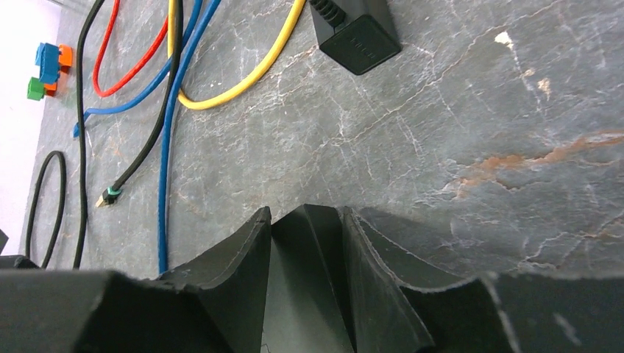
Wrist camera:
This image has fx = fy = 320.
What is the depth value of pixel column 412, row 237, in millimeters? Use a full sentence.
Pixel column 412, row 237 is at a depth of 134mm.
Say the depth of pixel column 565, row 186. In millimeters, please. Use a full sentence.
Pixel column 565, row 186 lies at roughly 104mm from the camera.
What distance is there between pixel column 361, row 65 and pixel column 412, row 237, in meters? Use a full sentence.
As the crow flies, pixel column 361, row 65 to pixel column 412, row 237 is 0.084m.
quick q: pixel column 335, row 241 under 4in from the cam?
No
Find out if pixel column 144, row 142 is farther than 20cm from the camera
Yes
